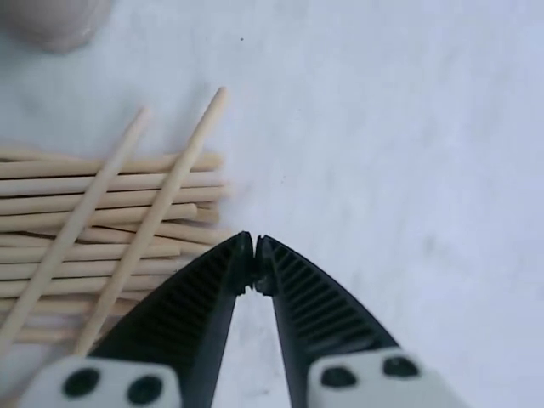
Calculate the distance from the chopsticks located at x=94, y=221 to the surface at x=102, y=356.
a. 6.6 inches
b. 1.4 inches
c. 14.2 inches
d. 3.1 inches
d. 3.1 inches
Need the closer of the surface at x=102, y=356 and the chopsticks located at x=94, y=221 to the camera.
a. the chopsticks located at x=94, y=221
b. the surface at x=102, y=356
b. the surface at x=102, y=356
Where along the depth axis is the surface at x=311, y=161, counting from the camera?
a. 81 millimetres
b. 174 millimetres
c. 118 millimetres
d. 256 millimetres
b. 174 millimetres
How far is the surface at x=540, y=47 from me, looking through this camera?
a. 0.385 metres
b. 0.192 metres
b. 0.192 metres
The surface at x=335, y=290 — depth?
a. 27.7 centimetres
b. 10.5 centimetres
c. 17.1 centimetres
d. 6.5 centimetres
b. 10.5 centimetres
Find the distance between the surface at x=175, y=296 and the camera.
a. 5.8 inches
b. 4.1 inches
b. 4.1 inches
